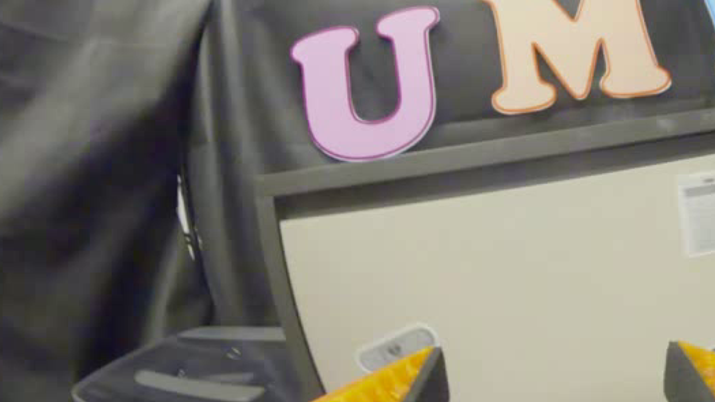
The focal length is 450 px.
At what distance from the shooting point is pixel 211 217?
0.762 meters

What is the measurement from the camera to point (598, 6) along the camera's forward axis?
1.768 feet

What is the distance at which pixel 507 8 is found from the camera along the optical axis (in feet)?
1.904

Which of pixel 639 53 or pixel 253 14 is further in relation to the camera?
pixel 253 14

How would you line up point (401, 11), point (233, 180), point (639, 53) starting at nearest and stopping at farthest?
point (639, 53) → point (401, 11) → point (233, 180)

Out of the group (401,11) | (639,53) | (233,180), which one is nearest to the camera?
(639,53)

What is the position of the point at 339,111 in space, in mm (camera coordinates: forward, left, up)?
(688, 33, 155)

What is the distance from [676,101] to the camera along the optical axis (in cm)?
51.0

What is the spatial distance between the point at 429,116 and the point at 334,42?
0.733 ft

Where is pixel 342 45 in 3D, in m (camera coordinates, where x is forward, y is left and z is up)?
(0.688, 0.041, 0.278)

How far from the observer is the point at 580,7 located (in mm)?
548

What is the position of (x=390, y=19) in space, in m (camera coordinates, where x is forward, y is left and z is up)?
(0.656, -0.031, 0.321)

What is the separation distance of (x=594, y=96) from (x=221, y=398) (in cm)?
68.1

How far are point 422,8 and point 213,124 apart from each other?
43.0 centimetres

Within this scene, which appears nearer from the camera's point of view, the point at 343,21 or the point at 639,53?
the point at 639,53

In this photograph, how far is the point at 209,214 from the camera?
0.764 meters

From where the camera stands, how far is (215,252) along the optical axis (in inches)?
29.60

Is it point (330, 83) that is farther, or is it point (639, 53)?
point (330, 83)

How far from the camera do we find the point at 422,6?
640 mm

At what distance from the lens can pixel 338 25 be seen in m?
0.696

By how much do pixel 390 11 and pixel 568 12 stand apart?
283mm

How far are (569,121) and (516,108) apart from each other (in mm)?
80

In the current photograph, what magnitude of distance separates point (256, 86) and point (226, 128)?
9.7 centimetres
